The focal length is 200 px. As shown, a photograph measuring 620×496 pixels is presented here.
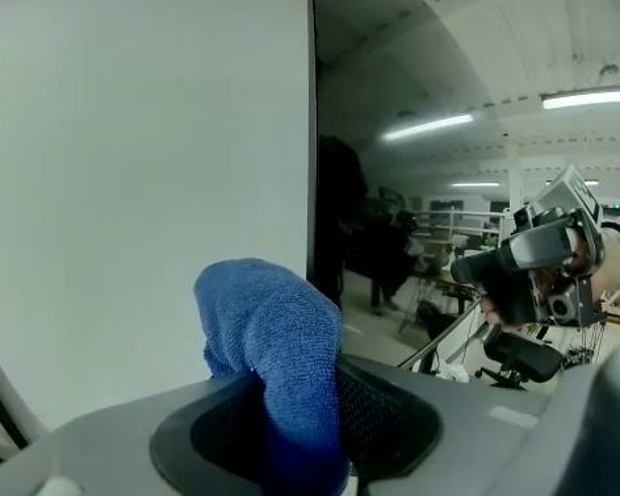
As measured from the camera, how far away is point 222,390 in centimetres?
6.7

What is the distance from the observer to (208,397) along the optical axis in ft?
0.20

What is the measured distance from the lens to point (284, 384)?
7.3cm

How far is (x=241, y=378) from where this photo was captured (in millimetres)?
78

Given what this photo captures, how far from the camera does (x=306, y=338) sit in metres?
0.09

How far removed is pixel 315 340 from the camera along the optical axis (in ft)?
0.29

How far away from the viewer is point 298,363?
7.8cm

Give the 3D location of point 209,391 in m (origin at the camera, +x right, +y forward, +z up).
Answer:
(-0.041, 0.064, -0.060)

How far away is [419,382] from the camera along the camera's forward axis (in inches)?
2.45

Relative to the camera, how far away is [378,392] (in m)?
0.07

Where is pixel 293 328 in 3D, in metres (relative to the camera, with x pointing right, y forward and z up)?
(-0.007, 0.090, -0.038)
